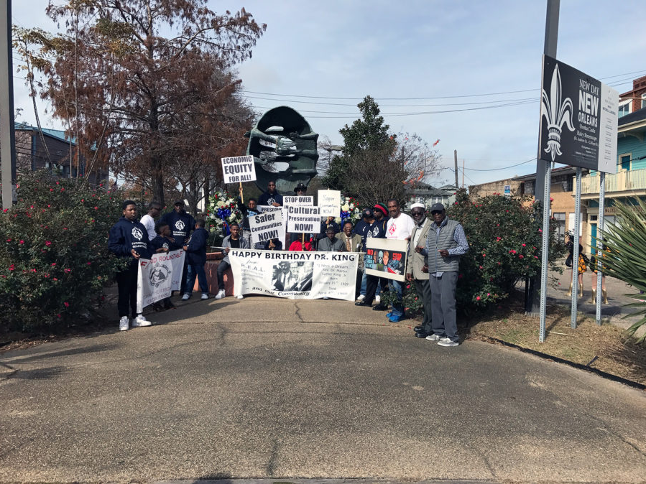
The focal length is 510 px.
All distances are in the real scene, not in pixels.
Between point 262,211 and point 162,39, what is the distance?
11.2m

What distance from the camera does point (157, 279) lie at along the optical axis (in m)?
8.41

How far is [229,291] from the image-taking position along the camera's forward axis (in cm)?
1049

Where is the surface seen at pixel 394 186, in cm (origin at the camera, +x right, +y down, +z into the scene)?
(420, -325, 2970)

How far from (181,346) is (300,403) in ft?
8.17

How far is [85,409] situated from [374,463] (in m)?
2.55

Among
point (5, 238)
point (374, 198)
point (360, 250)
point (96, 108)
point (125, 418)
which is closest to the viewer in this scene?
point (125, 418)

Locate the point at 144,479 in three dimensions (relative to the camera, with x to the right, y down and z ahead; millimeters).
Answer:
(-1153, 1536, 3294)

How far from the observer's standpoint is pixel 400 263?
27.1 feet

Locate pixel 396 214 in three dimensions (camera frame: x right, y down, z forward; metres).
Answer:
(1.25, -0.47, 8.69)

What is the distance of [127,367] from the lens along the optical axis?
560cm

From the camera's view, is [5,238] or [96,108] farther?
[96,108]

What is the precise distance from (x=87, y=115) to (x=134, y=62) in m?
2.36

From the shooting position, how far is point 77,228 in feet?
22.5

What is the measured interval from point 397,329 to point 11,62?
713 centimetres

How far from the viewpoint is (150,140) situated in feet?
59.6

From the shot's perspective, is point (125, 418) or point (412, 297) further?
point (412, 297)

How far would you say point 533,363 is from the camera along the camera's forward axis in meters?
6.25

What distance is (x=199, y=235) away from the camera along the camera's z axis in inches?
390

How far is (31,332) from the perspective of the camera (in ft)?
22.7

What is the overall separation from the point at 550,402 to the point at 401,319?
12.6 feet

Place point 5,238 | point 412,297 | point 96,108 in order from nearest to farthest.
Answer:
point 5,238
point 412,297
point 96,108

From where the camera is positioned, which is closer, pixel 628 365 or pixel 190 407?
pixel 190 407
